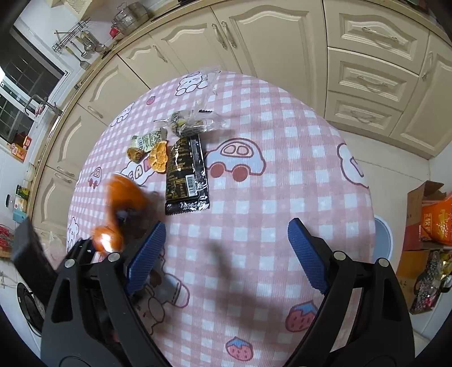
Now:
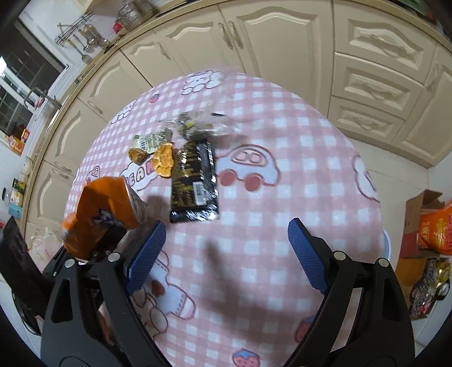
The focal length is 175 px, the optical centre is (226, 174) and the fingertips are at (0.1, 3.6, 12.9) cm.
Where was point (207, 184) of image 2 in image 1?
[198, 177]
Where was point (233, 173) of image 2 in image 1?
[222, 165]
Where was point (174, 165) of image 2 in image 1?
[168, 161]
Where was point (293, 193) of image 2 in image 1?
[279, 182]
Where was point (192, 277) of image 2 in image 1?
[185, 265]
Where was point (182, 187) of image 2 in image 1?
[175, 180]
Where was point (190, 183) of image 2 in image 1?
[183, 176]
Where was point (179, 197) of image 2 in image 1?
[173, 189]
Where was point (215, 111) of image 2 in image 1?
[204, 109]
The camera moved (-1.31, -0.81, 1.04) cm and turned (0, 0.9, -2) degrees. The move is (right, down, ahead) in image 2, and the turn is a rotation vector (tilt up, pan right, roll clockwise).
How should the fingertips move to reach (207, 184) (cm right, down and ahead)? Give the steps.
Same point in image 1: (198, 177)
Lens distortion: too large to triangulate
Estimated depth ≈ 16.5 cm
Right of the camera = (x - centre x) × depth / focal length = (207 - 226) × 16.5 / 175 = -1.8 cm
Down from the camera = (y - centre y) × depth / focal length = (184 - 174) × 16.5 / 175 = 0.9 cm
Offset = (right, down, depth) - fingertips = (-1.8, 0.9, 16.5) - (0.1, 3.6, 12.9) = (-1.9, -2.7, 3.6) cm
Would closing now pinch that exact spot? no
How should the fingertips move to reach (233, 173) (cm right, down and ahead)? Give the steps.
Same point in image 1: (222, 165)
Lens distortion: small
Corrected for the turn = (222, 165) rotated by (0, -0.9, 2) degrees = (220, 165)
Disparity in x = 220 - 233 = -13 px
Pixels from centre = 220 - 226 = -6 px
Depth = (focal length × move right - pixels from centre × move ahead) / disparity = (175 × (-1.31) - (-6) × 1.04) / (-13) = (-229.25 - (-6.24)) / (-13) = -223.01 / (-13) = 17.2 cm
Right of the camera = (x - centre x) × depth / focal length = (233 - 226) × 17.2 / 175 = 0.7 cm
Down from the camera = (y - centre y) × depth / focal length = (173 - 174) × 17.2 / 175 = -0.1 cm
Offset = (right, down, depth) - fingertips = (0.7, -0.1, 17.2) - (0.1, 3.6, 12.9) = (0.6, -3.7, 4.3) cm
Would closing now pinch that exact spot? no
